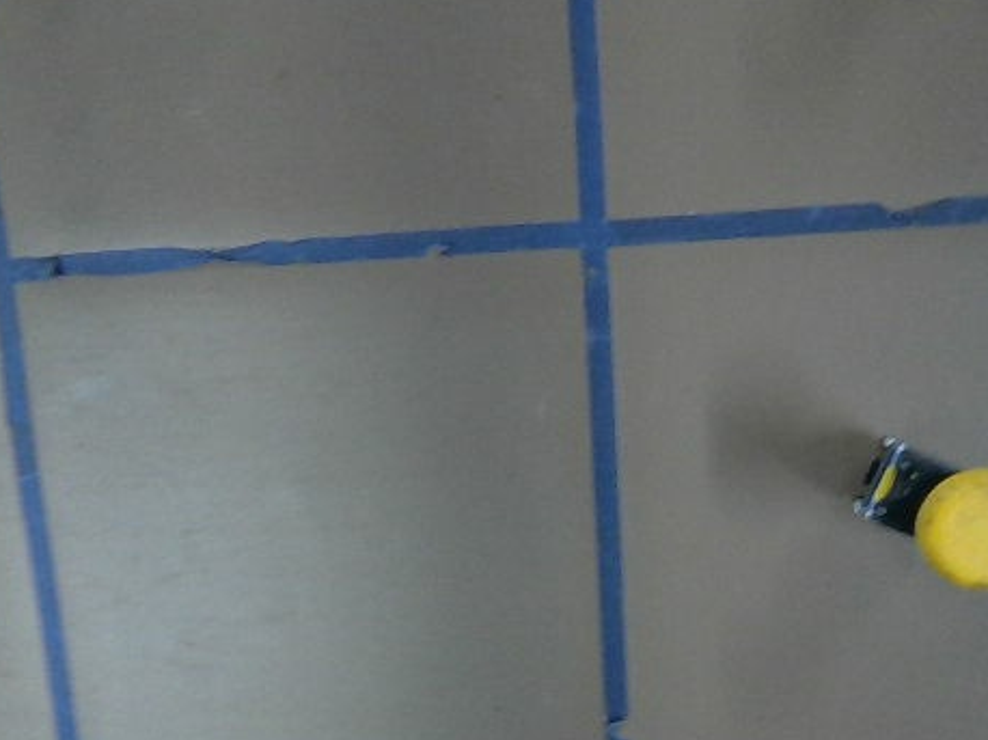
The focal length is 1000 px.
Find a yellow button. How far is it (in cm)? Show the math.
Location: (980, 523)
Edge pixels: (981, 469), (981, 587)
Apparent size = 587 - 469 = 118 px
Physical size ≈ 3.8 cm
Distance from the camera = focal length · physical size / apparent size = 1000 · 3.8 / 118 = 32.2 cm
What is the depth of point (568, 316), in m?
0.39
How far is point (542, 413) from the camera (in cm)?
39.6
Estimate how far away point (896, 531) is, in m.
0.39
